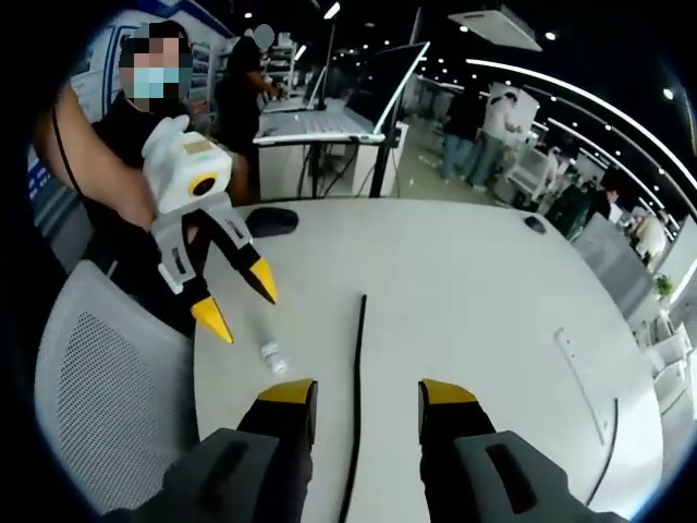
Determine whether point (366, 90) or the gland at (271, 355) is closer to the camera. The gland at (271, 355).
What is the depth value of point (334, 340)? 26.8 centimetres.
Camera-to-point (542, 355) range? 28.7 centimetres.
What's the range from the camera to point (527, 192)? 187.6 centimetres.
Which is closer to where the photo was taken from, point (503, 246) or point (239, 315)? Point (239, 315).
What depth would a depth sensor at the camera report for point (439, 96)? 370.4 centimetres.
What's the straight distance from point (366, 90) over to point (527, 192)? 230.3 centimetres.
